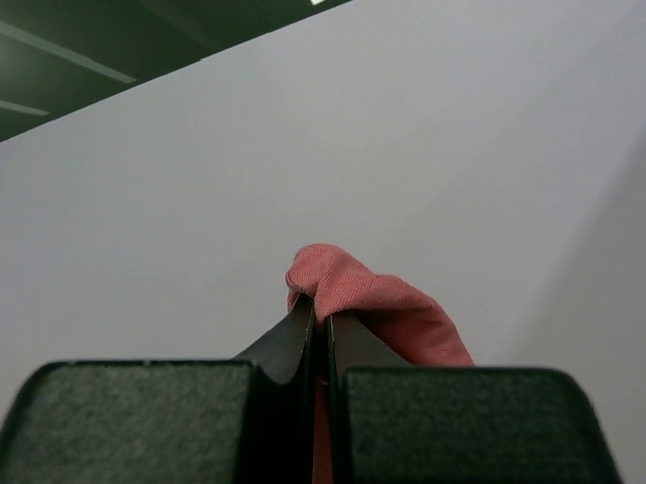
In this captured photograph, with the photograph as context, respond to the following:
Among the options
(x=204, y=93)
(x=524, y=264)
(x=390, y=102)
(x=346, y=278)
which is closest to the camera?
(x=346, y=278)

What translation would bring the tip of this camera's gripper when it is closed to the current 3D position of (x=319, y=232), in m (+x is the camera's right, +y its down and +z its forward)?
(-0.008, -0.031, 0.314)

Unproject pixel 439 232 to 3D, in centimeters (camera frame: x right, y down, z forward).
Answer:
(12.0, -1.3, 42.2)

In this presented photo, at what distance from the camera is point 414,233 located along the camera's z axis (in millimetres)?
428

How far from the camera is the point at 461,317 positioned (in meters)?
0.416

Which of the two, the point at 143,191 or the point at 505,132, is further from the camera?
the point at 143,191

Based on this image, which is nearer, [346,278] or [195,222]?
[346,278]

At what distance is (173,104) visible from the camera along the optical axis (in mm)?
537

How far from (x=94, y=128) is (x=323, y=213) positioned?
37.4 cm

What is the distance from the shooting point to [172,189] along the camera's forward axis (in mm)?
519

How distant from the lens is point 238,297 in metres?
0.479

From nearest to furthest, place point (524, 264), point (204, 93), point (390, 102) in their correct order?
1. point (524, 264)
2. point (390, 102)
3. point (204, 93)

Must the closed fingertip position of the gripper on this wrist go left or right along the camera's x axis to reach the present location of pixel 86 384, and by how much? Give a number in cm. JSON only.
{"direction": "left", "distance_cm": 2.0}

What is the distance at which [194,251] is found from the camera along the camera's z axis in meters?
0.493

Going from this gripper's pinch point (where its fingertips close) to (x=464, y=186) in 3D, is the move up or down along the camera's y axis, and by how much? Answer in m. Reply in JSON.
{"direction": "up", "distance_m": 0.081}

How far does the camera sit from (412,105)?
0.455 m

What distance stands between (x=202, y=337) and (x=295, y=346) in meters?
0.440

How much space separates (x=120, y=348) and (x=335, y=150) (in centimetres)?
38.3

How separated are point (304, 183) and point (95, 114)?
1.127 feet

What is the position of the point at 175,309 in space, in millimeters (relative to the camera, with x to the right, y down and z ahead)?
(-194, 82, 500)

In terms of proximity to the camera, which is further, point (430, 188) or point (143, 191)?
point (143, 191)

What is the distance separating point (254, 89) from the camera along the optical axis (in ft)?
1.668

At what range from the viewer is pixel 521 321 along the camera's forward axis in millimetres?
400

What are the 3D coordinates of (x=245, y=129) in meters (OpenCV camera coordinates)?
(-0.105, -0.147, 0.504)

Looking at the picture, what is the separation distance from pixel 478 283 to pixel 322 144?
239 mm

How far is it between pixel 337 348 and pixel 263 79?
489mm

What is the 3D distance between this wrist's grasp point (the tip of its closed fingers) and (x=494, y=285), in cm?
31.1
